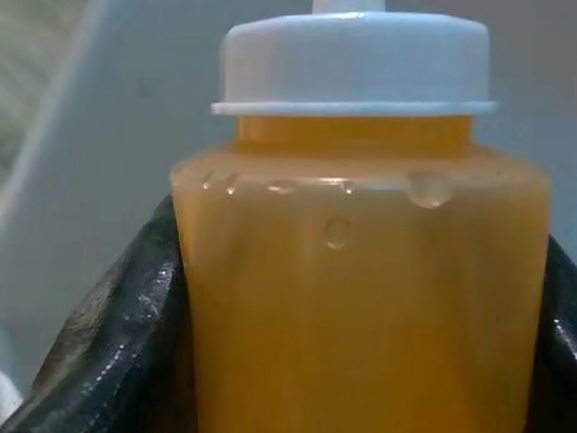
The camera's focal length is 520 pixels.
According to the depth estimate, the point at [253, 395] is 0.065 m from the camera.
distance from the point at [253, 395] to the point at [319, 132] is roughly 0.033 m
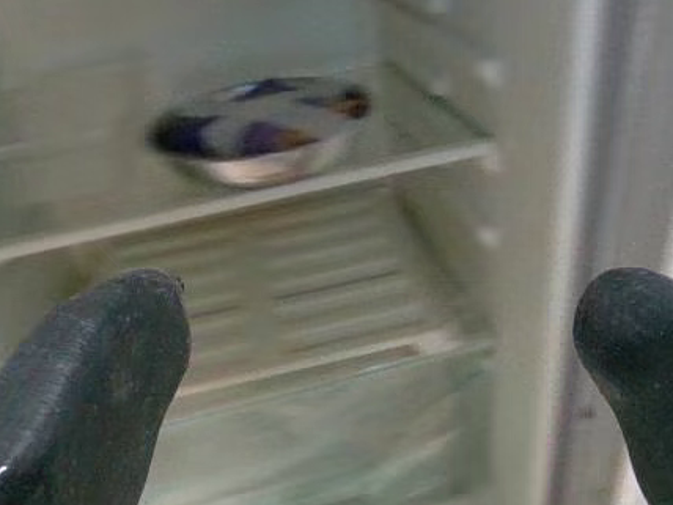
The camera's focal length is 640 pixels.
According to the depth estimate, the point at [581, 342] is 0.101 m from the camera.
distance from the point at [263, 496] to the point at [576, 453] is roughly 0.304 m
